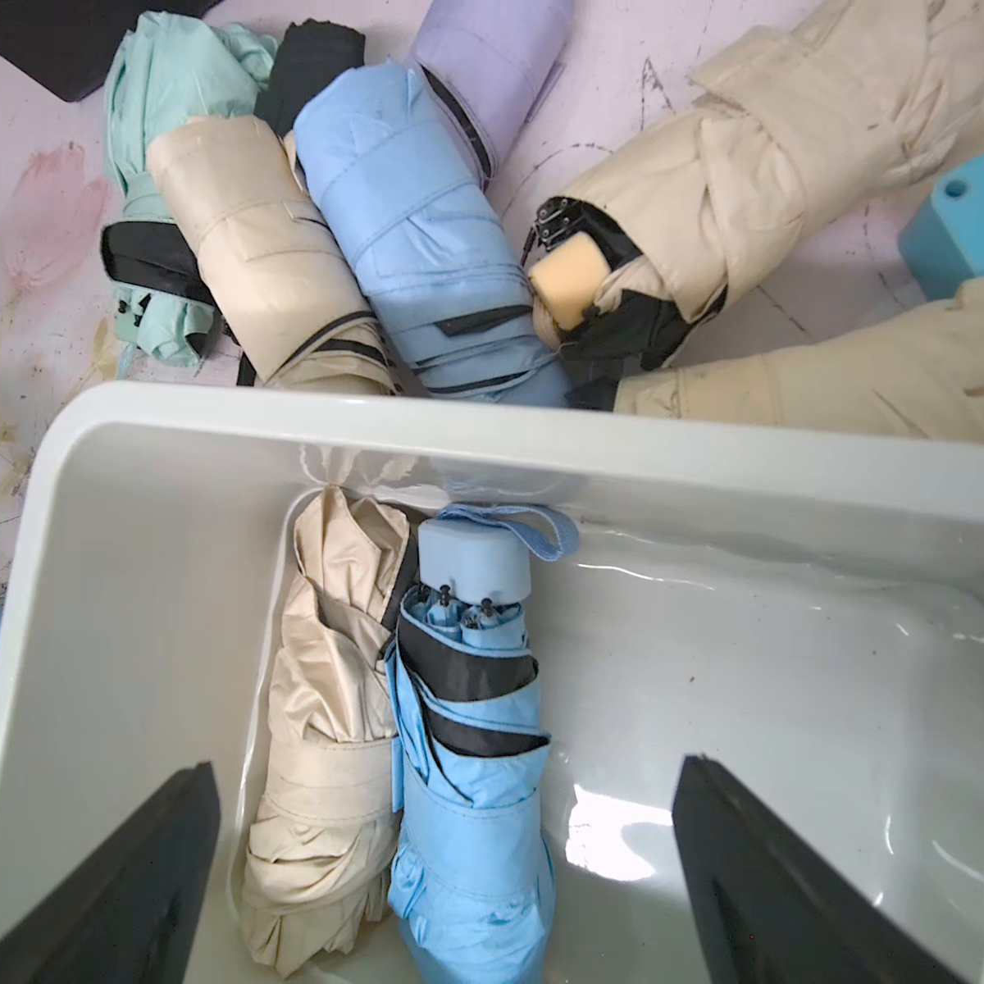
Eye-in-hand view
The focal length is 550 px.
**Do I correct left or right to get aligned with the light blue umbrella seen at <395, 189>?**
left

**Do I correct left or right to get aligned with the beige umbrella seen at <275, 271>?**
left

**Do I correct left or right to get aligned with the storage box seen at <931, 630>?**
right

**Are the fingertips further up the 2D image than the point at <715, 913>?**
yes

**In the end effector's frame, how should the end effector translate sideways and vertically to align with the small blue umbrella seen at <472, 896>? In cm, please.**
right: 1.0 / down: 11.1

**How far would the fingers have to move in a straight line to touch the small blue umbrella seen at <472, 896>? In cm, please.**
12.0

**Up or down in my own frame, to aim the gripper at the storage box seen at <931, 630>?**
down

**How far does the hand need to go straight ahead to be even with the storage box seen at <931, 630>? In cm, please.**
9.2

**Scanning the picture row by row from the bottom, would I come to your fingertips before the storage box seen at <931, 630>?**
yes

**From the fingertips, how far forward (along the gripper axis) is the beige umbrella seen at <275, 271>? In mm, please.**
171

